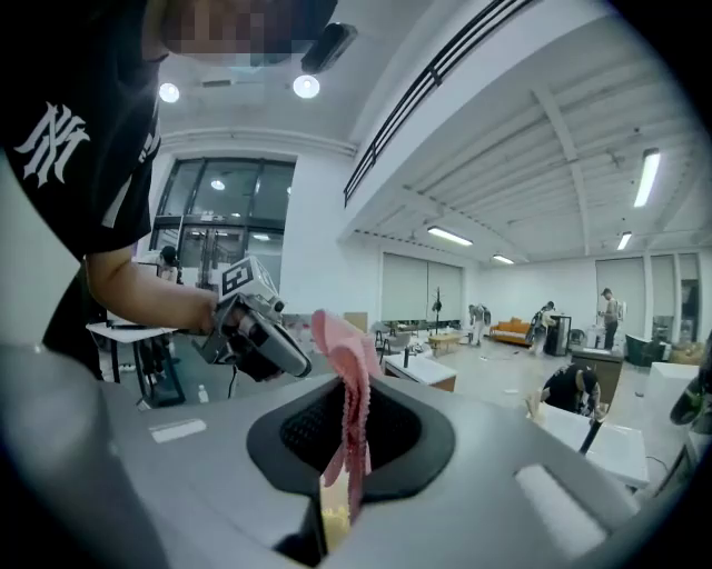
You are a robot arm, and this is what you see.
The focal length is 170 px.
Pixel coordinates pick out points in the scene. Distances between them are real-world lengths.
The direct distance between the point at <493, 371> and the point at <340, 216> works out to 4.661 metres.
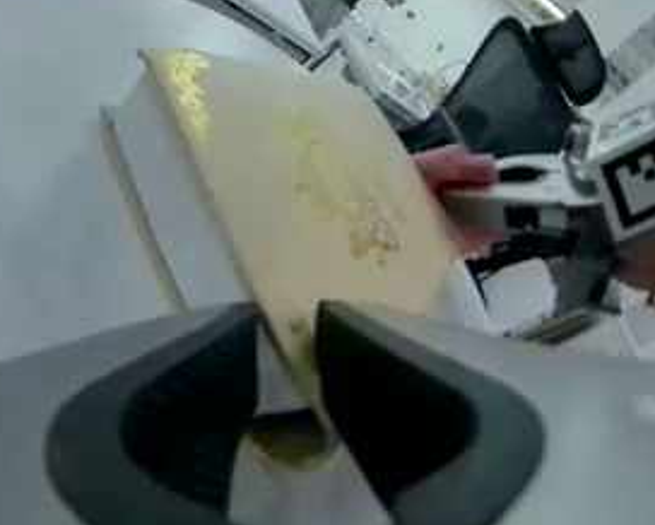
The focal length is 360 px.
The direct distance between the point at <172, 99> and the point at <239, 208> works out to 0.047 metres.
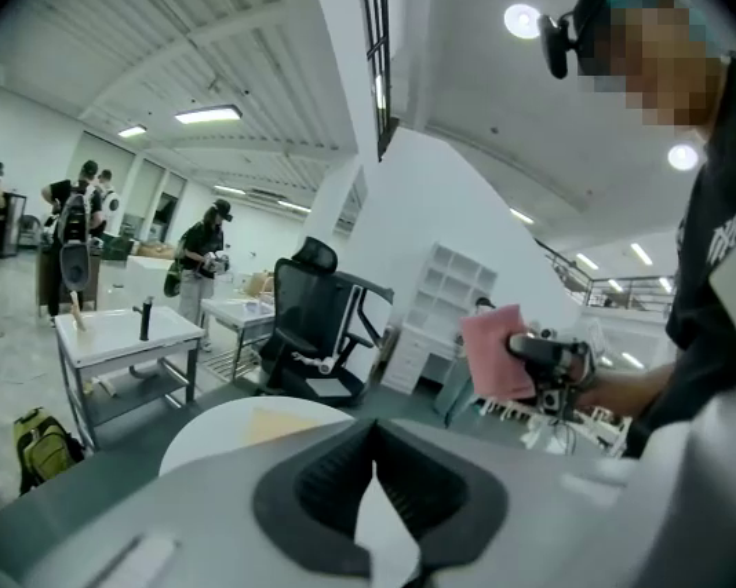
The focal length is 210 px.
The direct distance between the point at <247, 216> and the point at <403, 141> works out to 4.383 metres.
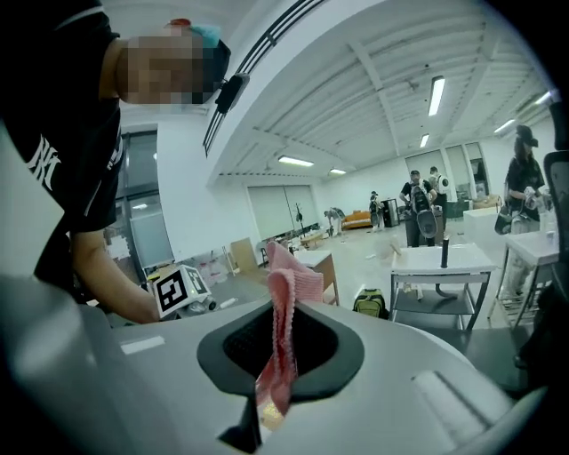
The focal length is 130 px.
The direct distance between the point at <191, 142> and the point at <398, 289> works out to 4.819 metres.
